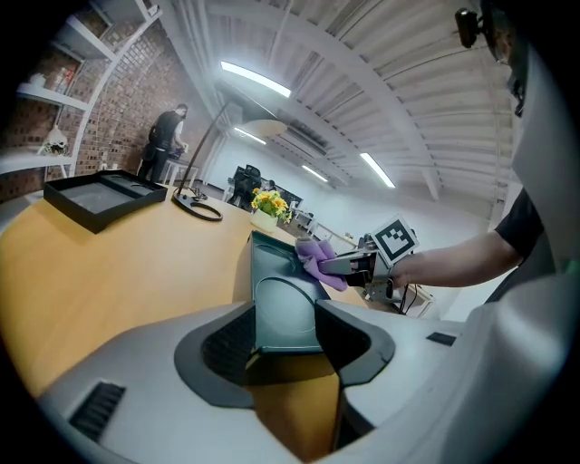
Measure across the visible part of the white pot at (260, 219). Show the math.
Real size: about 13.1 cm
Opposite edges: (252, 215), (276, 227)
Size in the image = sqrt((276 - 252)^2 + (227 - 215)^2) = 27 px
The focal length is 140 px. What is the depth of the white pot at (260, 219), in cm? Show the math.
Distance from the camera = focal length * real size / size in the image = 140 * 13.1 / 27 = 67.9 cm
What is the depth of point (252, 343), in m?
0.096
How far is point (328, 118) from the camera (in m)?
2.485
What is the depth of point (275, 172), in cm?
484.0
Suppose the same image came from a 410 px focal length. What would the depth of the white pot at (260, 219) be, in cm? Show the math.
Distance from the camera = focal length * real size / size in the image = 410 * 13.1 / 27 = 198.9 cm
